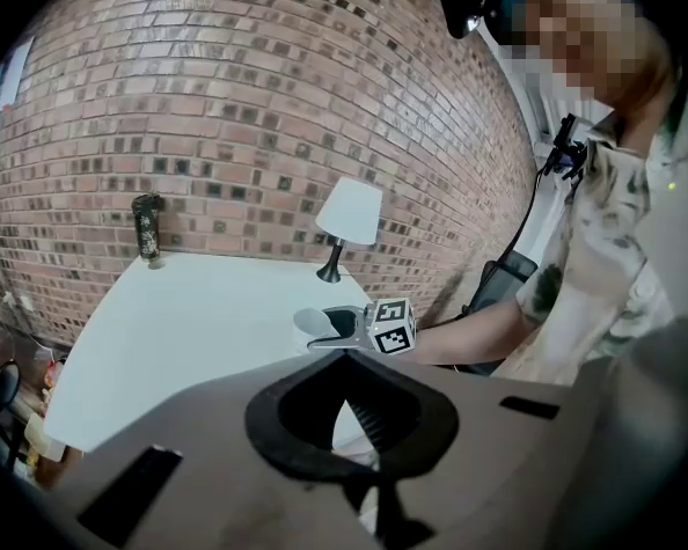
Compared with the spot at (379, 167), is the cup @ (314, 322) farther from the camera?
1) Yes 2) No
2) No

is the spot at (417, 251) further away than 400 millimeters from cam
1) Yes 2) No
1) Yes

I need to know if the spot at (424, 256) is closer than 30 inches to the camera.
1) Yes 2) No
2) No

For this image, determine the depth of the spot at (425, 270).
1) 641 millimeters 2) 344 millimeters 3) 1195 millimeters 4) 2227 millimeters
3) 1195 millimeters

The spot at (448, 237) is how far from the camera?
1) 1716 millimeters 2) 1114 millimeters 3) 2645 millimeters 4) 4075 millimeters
2) 1114 millimeters

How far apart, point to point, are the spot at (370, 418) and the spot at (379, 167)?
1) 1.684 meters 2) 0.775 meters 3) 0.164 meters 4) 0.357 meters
2) 0.775 meters

